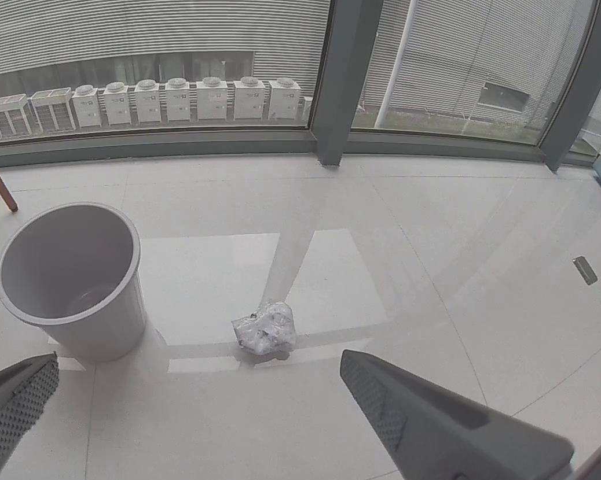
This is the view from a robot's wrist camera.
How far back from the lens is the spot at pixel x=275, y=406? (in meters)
0.525 m
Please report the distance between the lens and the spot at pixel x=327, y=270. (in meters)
0.757 m
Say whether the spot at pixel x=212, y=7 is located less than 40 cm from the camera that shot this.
no
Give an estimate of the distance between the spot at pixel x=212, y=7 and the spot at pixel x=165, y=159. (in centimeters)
49.6 cm
